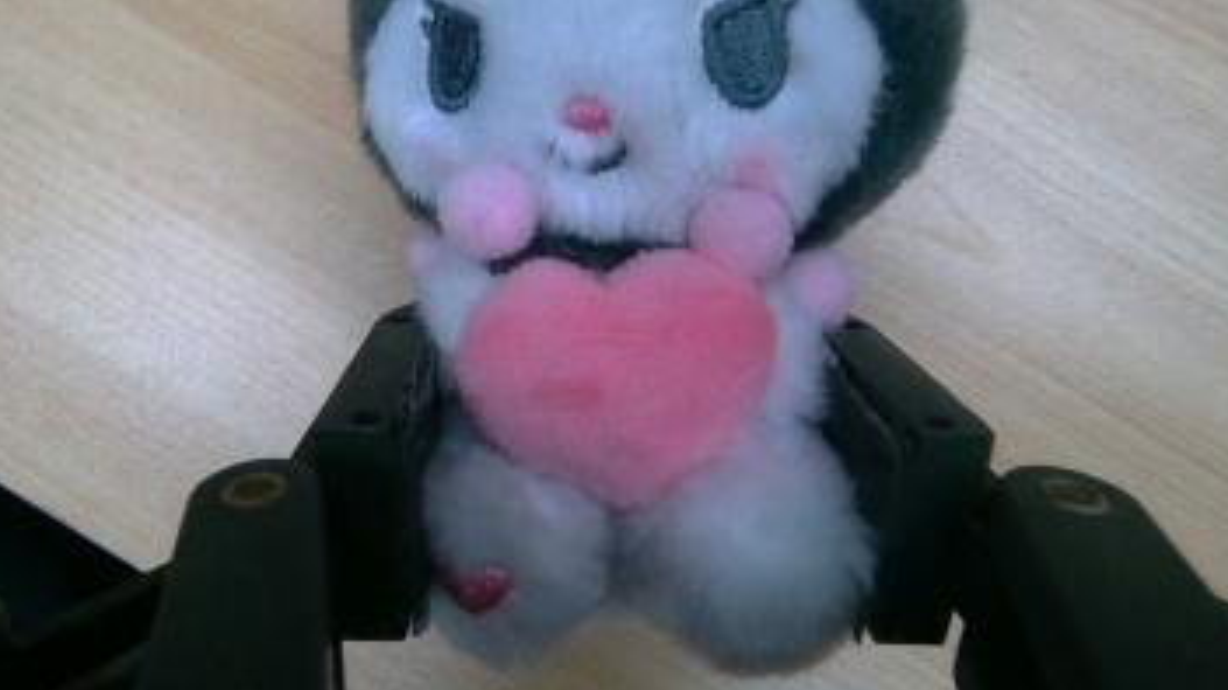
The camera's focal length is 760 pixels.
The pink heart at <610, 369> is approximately 2.7 centimetres in width.
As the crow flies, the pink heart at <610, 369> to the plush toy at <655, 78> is 2.5 centimetres.
